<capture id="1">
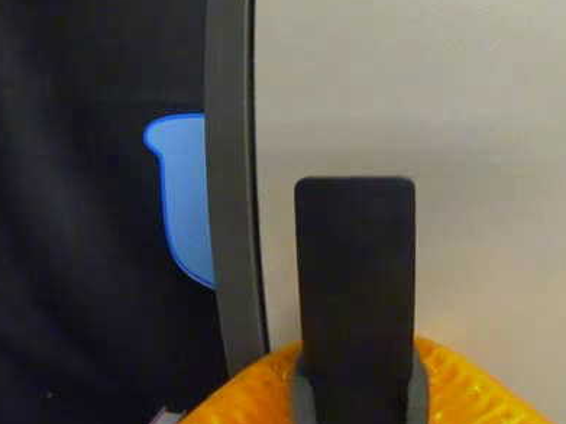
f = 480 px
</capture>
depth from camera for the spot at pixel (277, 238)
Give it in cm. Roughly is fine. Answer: 15
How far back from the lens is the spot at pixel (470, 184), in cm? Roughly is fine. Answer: 13
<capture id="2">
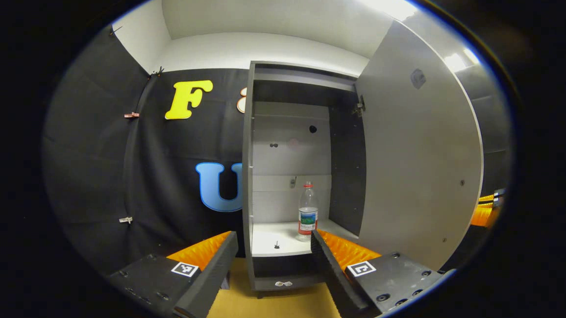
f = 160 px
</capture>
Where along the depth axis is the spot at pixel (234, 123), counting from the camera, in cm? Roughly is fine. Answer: 81
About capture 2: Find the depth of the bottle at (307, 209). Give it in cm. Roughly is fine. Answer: 45
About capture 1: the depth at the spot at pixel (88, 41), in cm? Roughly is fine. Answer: 63
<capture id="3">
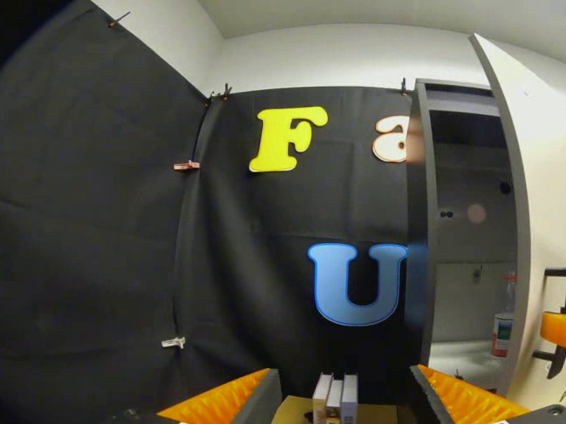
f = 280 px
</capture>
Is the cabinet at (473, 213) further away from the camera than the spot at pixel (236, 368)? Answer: Nope
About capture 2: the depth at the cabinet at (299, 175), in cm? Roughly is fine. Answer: 66
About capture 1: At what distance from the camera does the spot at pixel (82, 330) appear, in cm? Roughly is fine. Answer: 72
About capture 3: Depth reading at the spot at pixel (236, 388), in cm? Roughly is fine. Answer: 11
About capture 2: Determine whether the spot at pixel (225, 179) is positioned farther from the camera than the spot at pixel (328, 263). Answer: Yep
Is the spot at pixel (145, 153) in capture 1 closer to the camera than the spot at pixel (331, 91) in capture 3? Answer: Yep
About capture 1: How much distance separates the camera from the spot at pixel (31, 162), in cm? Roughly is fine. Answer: 67
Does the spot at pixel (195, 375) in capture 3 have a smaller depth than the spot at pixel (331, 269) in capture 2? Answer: Nope
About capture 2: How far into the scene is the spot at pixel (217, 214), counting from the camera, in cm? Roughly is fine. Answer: 74
